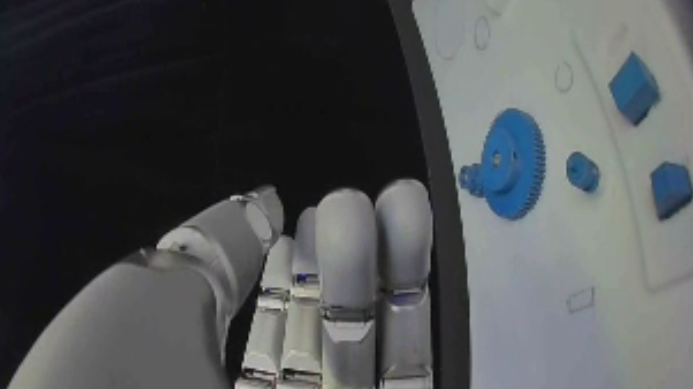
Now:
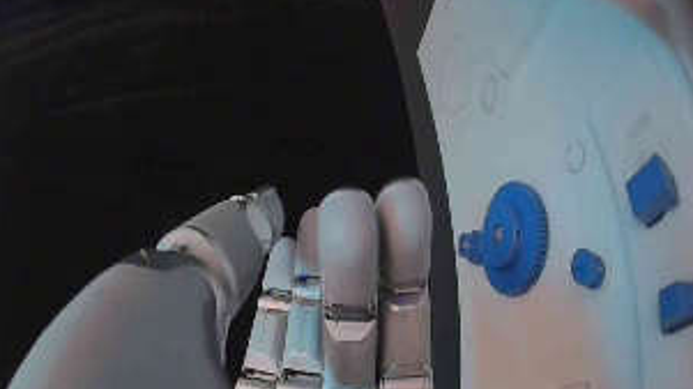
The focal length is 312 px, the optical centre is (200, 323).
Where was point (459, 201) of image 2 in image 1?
[457, 140]
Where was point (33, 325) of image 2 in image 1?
[41, 306]
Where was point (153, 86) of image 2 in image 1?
[151, 63]
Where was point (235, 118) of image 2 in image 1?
[235, 89]
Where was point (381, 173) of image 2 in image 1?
[381, 135]
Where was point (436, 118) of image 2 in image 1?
[431, 66]
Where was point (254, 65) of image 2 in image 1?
[251, 36]
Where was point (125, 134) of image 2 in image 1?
[125, 112]
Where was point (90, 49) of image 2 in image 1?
[86, 32]
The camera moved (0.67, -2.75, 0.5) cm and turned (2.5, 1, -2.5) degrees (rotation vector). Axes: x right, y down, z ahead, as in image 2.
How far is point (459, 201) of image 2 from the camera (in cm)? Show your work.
In image 1: (457, 140)
Lens distortion: too large to triangulate
Depth by eye ≈ 21.1 cm
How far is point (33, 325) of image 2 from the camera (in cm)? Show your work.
In image 1: (41, 306)
Lens distortion: too large to triangulate
Depth by eye ≈ 79.2 cm
